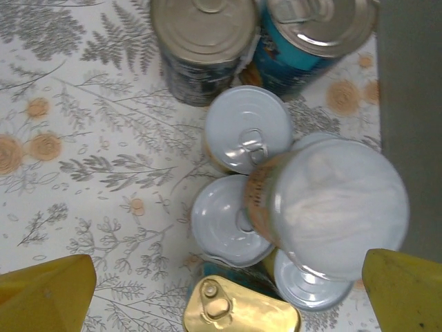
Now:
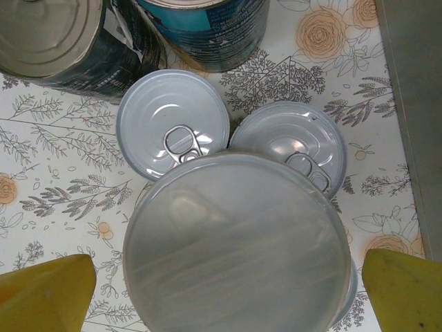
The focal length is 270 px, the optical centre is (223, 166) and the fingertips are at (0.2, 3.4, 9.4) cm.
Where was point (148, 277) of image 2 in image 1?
[296, 203]
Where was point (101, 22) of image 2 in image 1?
[249, 42]
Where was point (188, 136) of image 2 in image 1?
[259, 139]
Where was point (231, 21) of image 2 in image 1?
[319, 70]
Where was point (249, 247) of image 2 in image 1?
[357, 197]
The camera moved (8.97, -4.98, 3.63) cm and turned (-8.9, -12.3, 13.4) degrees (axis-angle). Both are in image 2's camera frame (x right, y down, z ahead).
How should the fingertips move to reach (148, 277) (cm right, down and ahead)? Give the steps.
In image 1: (296, 203)
Lens distortion: small
Without the rotation = (296, 203) rotated by (8.9, 12.3, -13.4) degrees = (365, 136)
Shift in x = 365 - 148 = 217 px
Pixels from centre = 365 - 223 = 142 px
Depth = (focal length * move right - pixels from centre * move ahead) / shift = (270 * 8.97 - 142 * 3.63) / 217 = (2421.9 - 515.46) / 217 = 1906.44 / 217 = 8.8 cm
Right of the camera = (x - centre x) * depth / focal length = (148 - 223) * 8.8 / 270 = -2.4 cm
Down from the camera = (y - centre y) * depth / focal length = (277 - 166) * 8.8 / 270 = 3.6 cm
From the fingertips = (right, down, depth) - fingertips = (-2.4, 3.6, 8.8) - (0.2, 3.4, 9.4) = (-2.6, 0.2, -0.6) cm
If I closed now, would that point be between the fingertips? maybe
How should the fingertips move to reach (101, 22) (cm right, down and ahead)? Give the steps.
In image 1: (249, 42)
Lens distortion: small
Without the rotation = (249, 42) rotated by (8.9, 12.3, -13.4) degrees = (275, -29)
Shift in x = 275 - 101 = 174 px
Pixels from centre = 275 - 223 = 52 px
Depth = (focal length * move right - pixels from centre * move ahead) / shift = (270 * 8.97 - 52 * 3.63) / 174 = (2421.9 - 188.76) / 174 = 2233.14 / 174 = 12.8 cm
Right of the camera = (x - centre x) * depth / focal length = (101 - 223) * 12.8 / 270 = -5.8 cm
Down from the camera = (y - centre y) * depth / focal length = (22 - 166) * 12.8 / 270 = -6.8 cm
From the fingertips = (right, down, depth) - fingertips = (-5.8, -6.8, 12.8) - (0.2, 3.4, 9.4) = (-6.0, -10.2, 3.4) cm
If I closed now, would that point be between the fingertips? no
